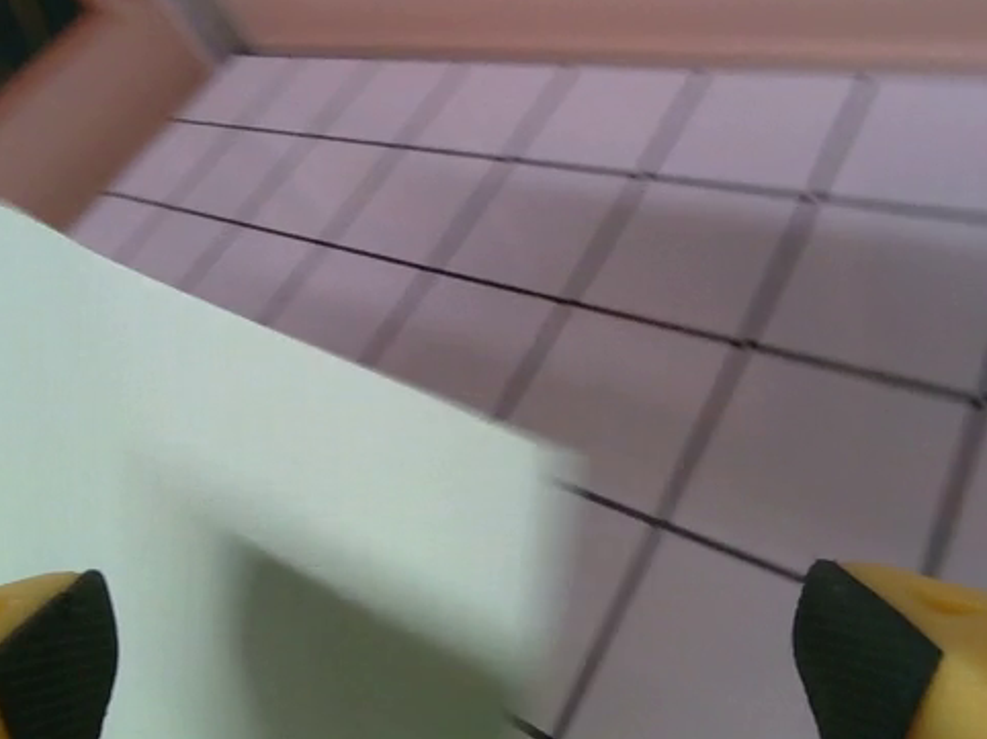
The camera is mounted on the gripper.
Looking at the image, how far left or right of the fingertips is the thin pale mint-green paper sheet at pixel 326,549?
1.6 centimeters left

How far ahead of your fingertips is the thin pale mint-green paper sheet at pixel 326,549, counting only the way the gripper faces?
1.1 centimeters

